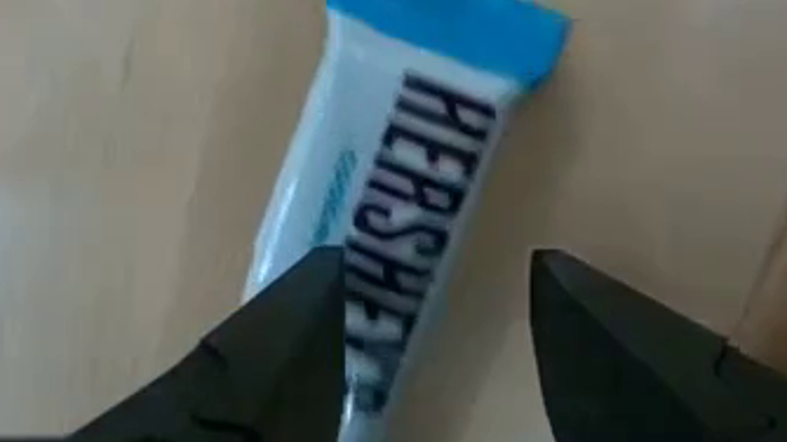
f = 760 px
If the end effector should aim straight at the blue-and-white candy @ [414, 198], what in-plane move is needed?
0.4 centimetres left, 1.2 centimetres up.
